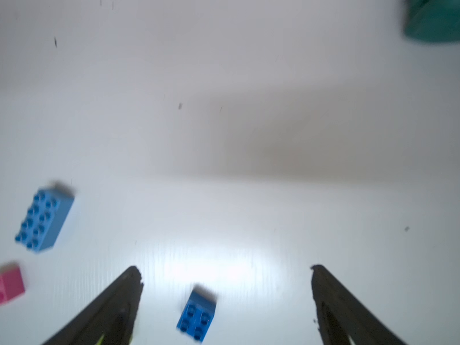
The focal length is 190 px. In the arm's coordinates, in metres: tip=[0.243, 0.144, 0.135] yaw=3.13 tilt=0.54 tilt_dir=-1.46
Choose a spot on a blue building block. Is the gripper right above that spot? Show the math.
Blue building block: pixel (47, 212)
Where the gripper would land: (229, 223)
Offset right in the picture ≈ -0.216 m
Offset up in the picture ≈ 0.012 m
Picture right, in the arm's axes = (cos(yaw), sin(yaw)) = (cos(3.13), sin(3.13)) = (-1.000, 0.012)
Picture up, in the arm's axes = (-sin(yaw), cos(yaw)) = (-0.012, -1.000)
Move = offset right · picture right + offset up · picture up = -0.216 · (-1.000, 0.012) + 0.012 · (-0.012, -1.000) = (0.216, -0.015) m
Goal = tip + move = (0.243, 0.144) + (0.216, -0.015) = (0.459, 0.129) m
Length of the move = √(0.216² + (-0.015)²) = 0.217 m
Lined up (within 0.02 m)? 0.217 ≥ 0.02, so no
